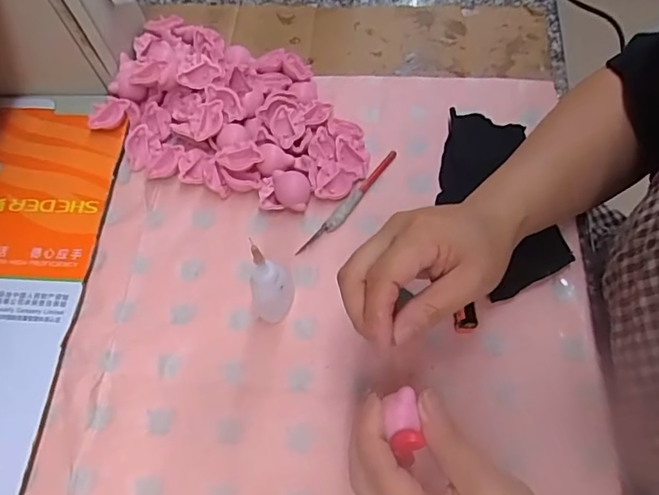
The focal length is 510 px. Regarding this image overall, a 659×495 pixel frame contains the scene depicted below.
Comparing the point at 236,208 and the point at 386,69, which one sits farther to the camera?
the point at 386,69

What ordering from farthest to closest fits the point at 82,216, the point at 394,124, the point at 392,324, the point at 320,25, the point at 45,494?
the point at 320,25 → the point at 394,124 → the point at 82,216 → the point at 45,494 → the point at 392,324

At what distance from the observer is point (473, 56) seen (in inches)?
18.70

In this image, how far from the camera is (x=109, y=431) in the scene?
0.35 m

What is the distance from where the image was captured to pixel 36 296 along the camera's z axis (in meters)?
0.38

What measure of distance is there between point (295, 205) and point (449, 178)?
12.9cm

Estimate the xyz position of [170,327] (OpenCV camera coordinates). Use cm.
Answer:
(-11.8, 5.9, 37.9)

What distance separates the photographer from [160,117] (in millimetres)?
443

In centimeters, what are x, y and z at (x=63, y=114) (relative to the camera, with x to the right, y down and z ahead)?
(-23.5, -11.7, 45.2)

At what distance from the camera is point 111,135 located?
435 millimetres

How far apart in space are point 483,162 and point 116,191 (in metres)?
0.31

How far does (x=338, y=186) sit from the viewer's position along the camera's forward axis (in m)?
0.41

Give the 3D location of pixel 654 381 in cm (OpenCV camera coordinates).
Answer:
(17.9, 7.4, 28.3)

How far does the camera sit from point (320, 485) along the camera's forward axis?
1.049 feet

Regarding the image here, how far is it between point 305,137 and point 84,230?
0.623ft

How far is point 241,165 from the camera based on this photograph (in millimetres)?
411

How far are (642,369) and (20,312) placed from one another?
16.29 inches

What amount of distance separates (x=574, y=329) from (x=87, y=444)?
0.34m

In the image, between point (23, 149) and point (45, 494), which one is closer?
point (45, 494)

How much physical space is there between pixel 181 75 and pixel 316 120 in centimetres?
11.9

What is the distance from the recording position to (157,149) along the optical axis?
43.4cm

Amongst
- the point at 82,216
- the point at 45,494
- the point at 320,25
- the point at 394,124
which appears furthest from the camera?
the point at 320,25

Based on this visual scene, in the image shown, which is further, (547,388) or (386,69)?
(386,69)
